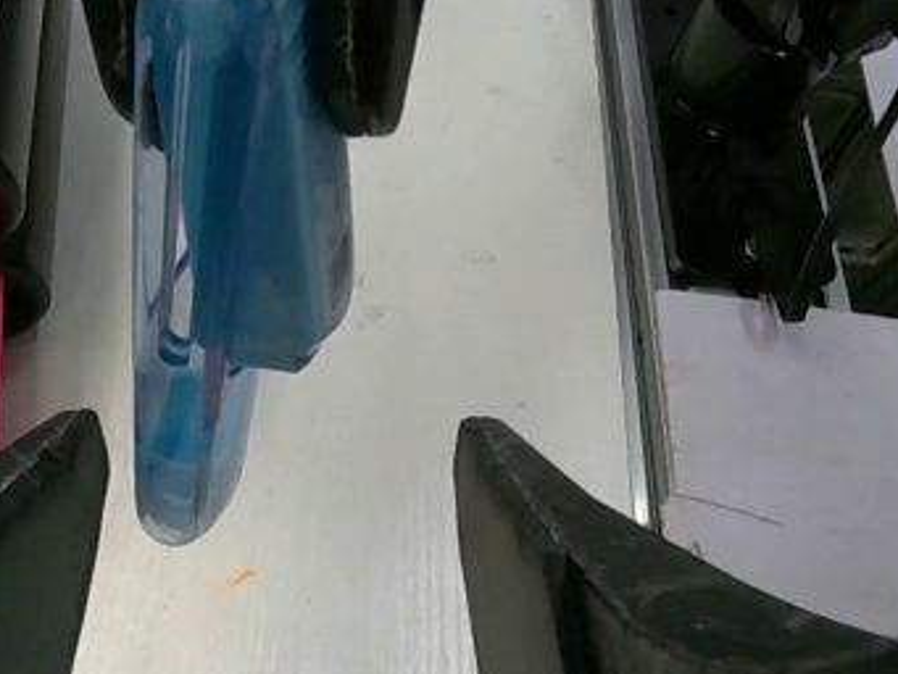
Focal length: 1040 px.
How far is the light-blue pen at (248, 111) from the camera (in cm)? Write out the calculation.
True span ≈ 1.6 cm
Edge pixels: (135, 111), (325, 111)
Span in pixels = 325 - 135 = 190 px
Depth = focal length · true span / span in pixels = 1040 · 1.6 / 190 = 8.8 cm
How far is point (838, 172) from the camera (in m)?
0.465
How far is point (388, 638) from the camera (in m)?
0.350
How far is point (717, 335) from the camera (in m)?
0.419
